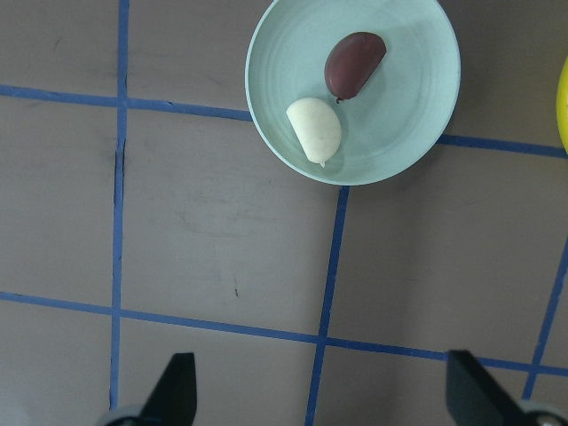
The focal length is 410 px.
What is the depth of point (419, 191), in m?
0.424
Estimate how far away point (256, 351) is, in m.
0.476
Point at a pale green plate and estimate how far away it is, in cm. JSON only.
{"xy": [397, 117], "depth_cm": 40.7}
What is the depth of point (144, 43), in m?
0.410
